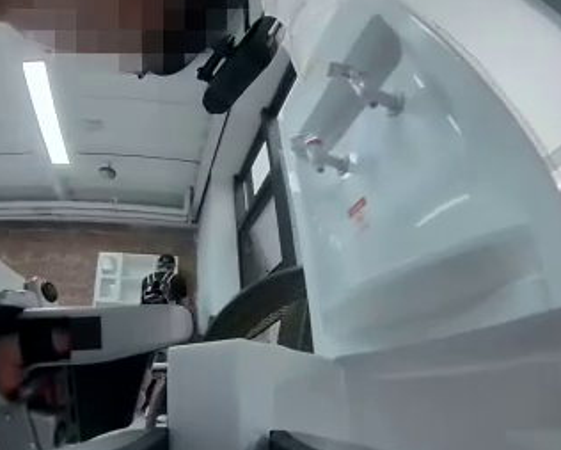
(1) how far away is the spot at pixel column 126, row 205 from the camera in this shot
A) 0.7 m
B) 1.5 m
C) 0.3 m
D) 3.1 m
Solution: D) 3.1 m
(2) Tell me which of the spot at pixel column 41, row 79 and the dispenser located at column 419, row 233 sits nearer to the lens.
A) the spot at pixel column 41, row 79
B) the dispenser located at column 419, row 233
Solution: B) the dispenser located at column 419, row 233
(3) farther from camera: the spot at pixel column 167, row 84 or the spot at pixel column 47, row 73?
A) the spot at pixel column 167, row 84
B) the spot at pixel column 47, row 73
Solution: A) the spot at pixel column 167, row 84
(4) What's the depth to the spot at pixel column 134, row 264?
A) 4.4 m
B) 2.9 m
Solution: B) 2.9 m
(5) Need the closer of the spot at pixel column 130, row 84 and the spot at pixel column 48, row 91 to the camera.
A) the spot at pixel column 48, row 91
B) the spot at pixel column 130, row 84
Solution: A) the spot at pixel column 48, row 91
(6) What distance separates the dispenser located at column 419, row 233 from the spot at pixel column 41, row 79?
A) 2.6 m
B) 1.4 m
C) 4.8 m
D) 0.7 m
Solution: A) 2.6 m
